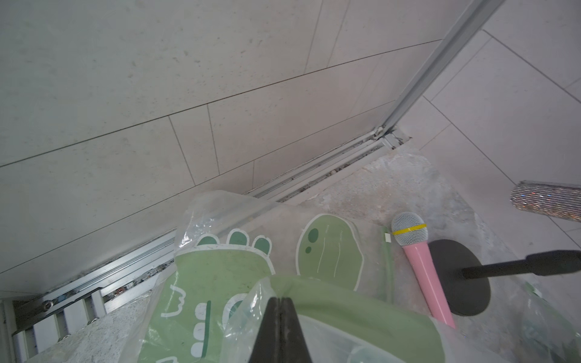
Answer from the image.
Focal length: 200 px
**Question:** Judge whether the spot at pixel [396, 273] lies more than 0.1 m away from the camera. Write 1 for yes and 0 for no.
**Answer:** 1

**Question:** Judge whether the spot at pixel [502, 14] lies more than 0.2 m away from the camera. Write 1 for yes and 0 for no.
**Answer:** 1

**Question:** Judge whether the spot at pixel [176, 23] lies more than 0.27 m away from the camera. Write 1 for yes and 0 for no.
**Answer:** 0

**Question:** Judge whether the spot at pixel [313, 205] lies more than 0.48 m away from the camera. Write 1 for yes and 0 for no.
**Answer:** 0

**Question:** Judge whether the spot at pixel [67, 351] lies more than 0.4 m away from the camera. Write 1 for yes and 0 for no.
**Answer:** 0

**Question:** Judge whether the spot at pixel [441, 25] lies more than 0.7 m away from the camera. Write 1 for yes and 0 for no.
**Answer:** 0

